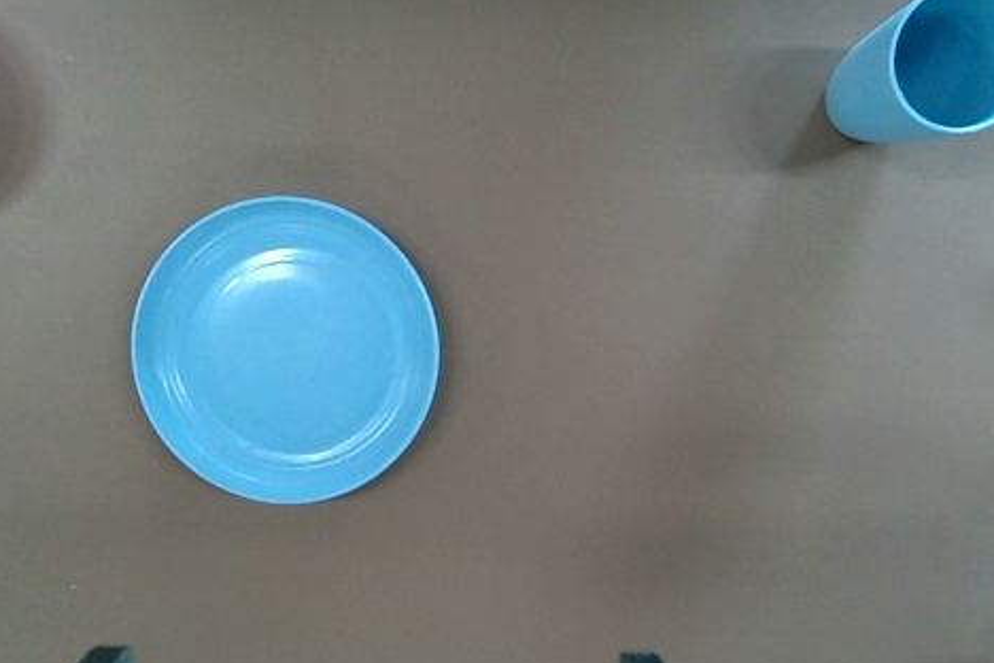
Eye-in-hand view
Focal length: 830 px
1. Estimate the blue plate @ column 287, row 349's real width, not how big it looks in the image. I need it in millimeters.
approx. 201 millimetres
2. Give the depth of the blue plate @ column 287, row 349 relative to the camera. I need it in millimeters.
approx. 549 millimetres
